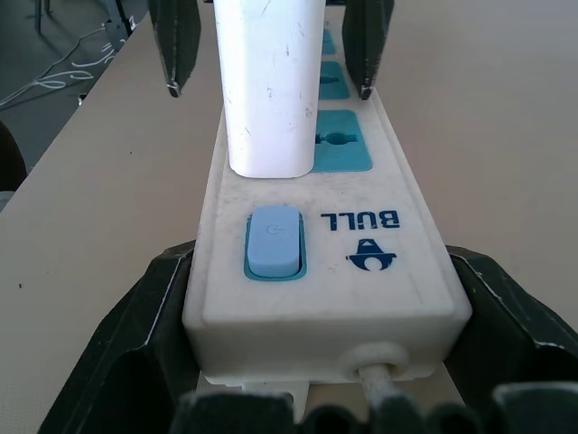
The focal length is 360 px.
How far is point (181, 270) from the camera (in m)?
0.076
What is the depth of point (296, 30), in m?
0.071
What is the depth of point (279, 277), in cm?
7.1
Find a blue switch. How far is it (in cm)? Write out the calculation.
Pixel: (274, 241)
Endpoints: (246, 242), (302, 242)
Apparent size = 302 - 246 = 56 px
True size ≈ 1.2 cm
Distance from the camera = focal length × true size / apparent size = 360 × 1.2 / 56 = 7.7 cm
